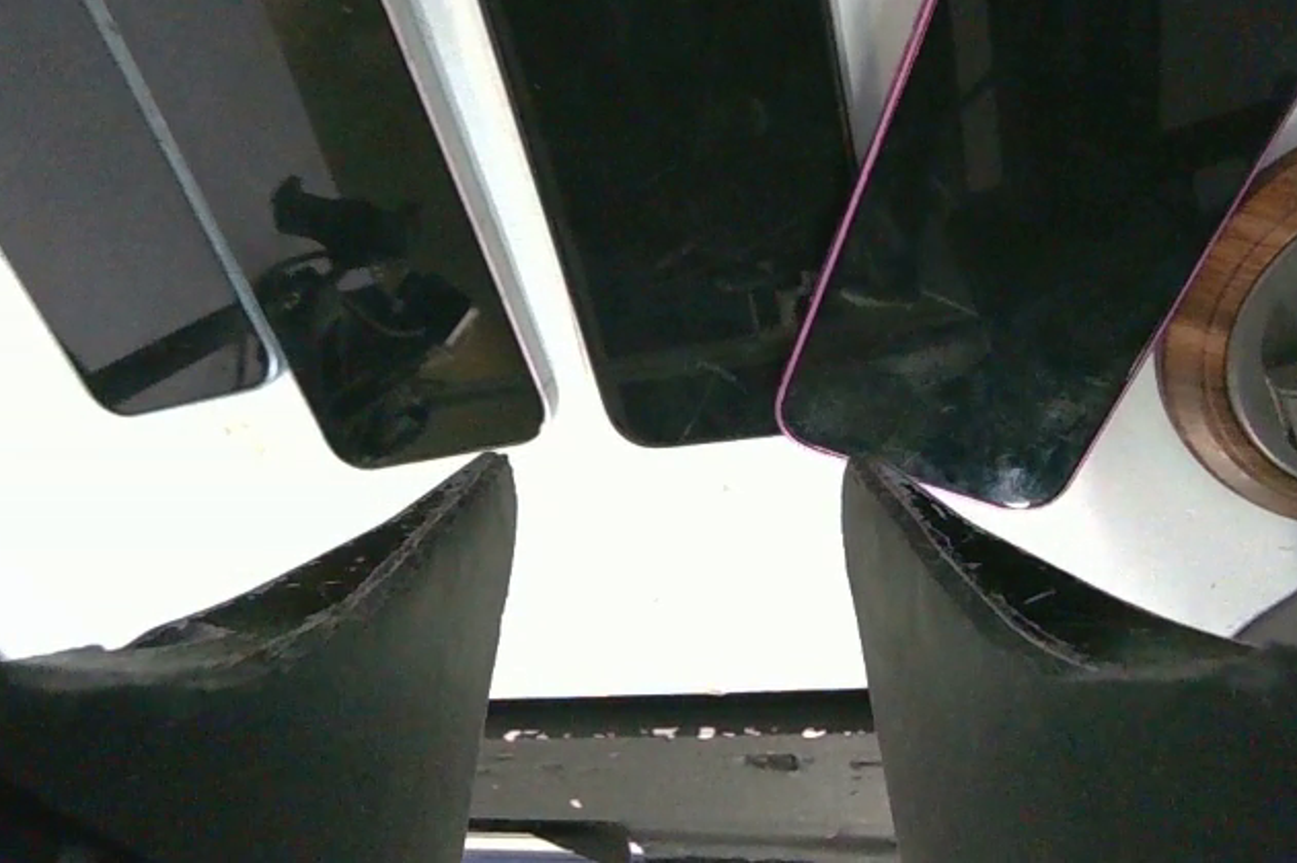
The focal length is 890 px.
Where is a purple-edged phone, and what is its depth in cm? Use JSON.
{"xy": [1078, 185], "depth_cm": 17.6}
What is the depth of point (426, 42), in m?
0.198
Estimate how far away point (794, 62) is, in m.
0.181
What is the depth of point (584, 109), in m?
0.195
